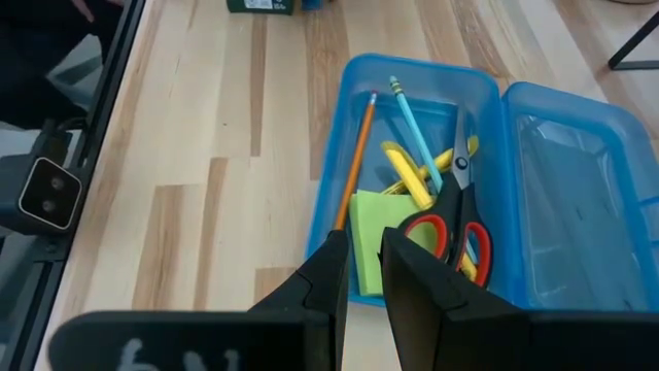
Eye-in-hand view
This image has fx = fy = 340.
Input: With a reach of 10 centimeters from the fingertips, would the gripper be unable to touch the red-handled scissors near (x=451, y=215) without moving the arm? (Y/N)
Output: Y
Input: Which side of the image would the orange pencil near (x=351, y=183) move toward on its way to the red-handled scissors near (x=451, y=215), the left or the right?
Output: right
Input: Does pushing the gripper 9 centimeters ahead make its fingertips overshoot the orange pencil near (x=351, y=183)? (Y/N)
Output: N
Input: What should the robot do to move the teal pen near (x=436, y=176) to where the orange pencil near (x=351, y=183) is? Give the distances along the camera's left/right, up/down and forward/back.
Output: 6.8 centimeters to the left; 0.6 centimeters down; 1.1 centimeters forward
